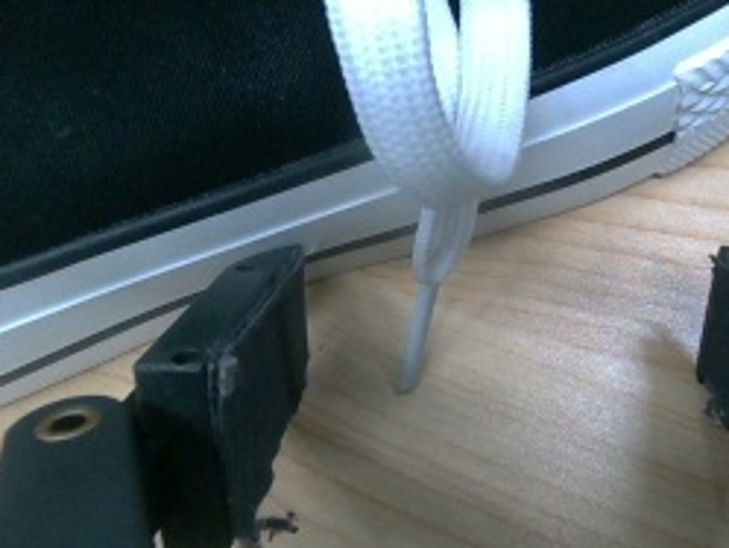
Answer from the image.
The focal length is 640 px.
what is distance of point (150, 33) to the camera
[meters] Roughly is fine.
0.08 m

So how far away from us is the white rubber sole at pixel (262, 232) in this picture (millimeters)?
100 mm

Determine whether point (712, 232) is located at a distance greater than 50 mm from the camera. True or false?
true

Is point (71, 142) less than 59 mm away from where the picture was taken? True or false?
false

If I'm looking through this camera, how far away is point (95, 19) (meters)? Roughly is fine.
0.08 m

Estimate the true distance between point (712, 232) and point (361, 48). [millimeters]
85 mm

